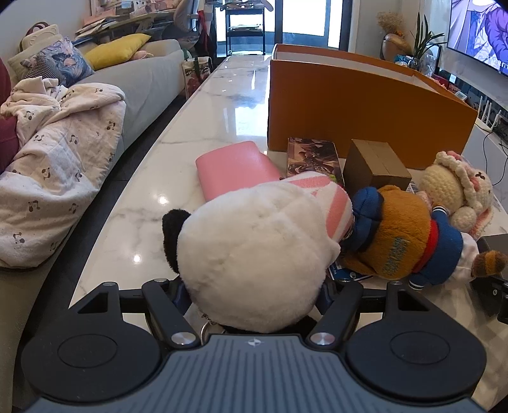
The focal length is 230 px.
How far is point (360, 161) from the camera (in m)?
0.184
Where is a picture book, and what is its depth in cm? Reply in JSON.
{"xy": [313, 153], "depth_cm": 23.5}
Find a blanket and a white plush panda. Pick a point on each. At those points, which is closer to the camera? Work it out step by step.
Blanket: pixel (54, 165), depth: about 42.1 cm
White plush panda: pixel (254, 253), depth: about 8.7 cm
Depths: 8.7 < 42.1
Answer: white plush panda
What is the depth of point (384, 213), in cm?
14.3
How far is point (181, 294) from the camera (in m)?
0.099
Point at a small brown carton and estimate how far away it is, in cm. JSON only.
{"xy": [374, 165], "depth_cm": 17.1}
